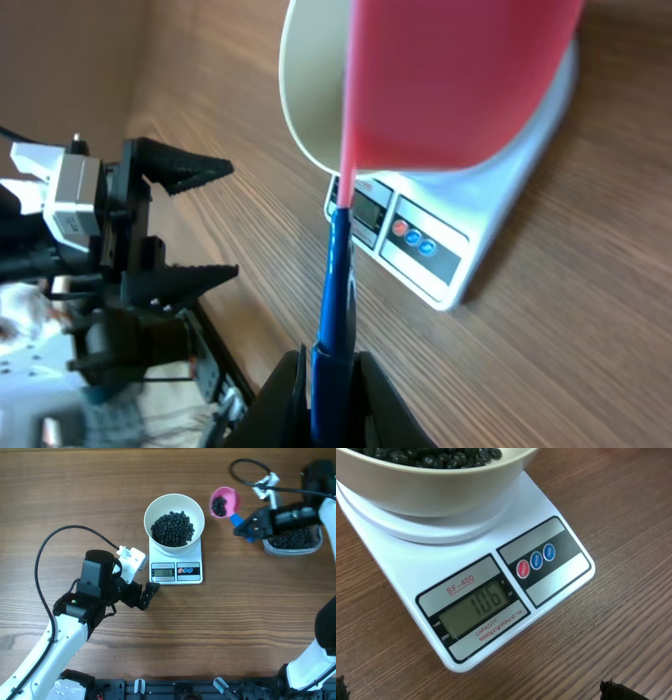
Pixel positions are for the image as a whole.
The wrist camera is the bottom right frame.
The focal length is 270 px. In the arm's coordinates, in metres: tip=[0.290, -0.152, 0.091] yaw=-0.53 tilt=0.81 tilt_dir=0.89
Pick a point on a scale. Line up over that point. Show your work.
Scale: pixel (488, 581)
Where the gripper would land: (454, 695)
Error right in the image ≈ 0.021 m
Error up in the image ≈ 0.082 m
Image right, in the arm's axes = (cos(yaw), sin(yaw)) = (cos(-0.53), sin(-0.53)) = (0.863, -0.506)
Image up, in the arm's axes = (-sin(yaw), cos(yaw)) = (0.506, 0.863)
Move = error right * image right + error up * image up = 0.021 * (0.863, -0.506) + 0.082 * (0.506, 0.863) = (0.060, 0.060) m
New position = tip + move = (0.290, -0.152) + (0.060, 0.060) = (0.350, -0.092) m
Distance to move = sqrt(0.060^2 + 0.060^2) = 0.085 m
Lined up to begin with (within 0.02 m)? 0.085 >= 0.02, so no
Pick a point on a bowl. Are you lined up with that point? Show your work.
Bowl: pixel (421, 486)
Where the gripper would land: (454, 695)
Error right in the image ≈ -0.027 m
Error up in the image ≈ 0.096 m
Image right, in the arm's axes = (cos(yaw), sin(yaw)) = (cos(-0.53), sin(-0.53)) = (0.863, -0.506)
Image up, in the arm's axes = (-sin(yaw), cos(yaw)) = (0.506, 0.863)
Move = error right * image right + error up * image up = -0.027 * (0.863, -0.506) + 0.096 * (0.506, 0.863) = (0.025, 0.097) m
New position = tip + move = (0.290, -0.152) + (0.025, 0.097) = (0.315, -0.055) m
Distance to move = sqrt(0.025^2 + 0.097^2) = 0.100 m
Lined up (within 0.02 m)? 0.100 >= 0.02, so no
